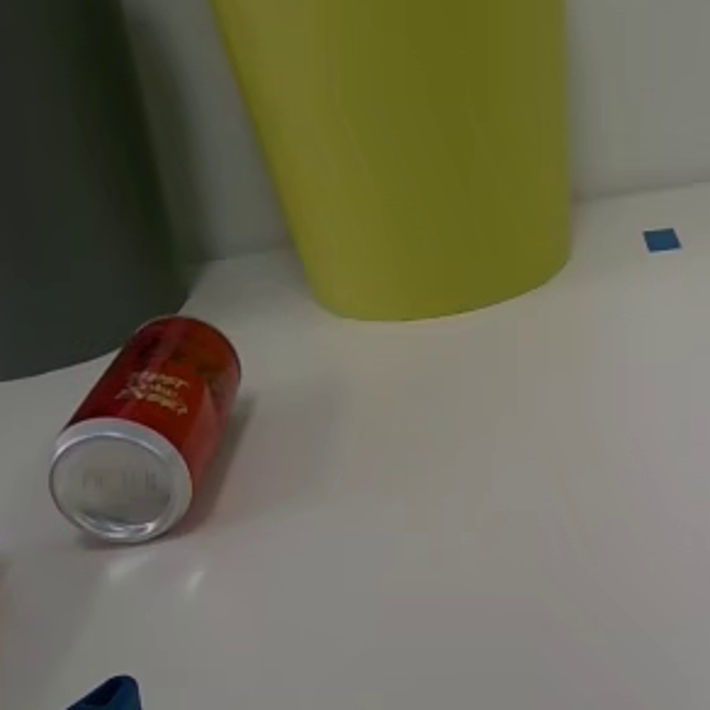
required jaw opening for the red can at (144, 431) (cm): 5.3
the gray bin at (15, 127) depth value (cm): 46.9
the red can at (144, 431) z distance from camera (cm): 33.5
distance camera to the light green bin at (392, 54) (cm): 44.0
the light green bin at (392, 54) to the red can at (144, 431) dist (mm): 216
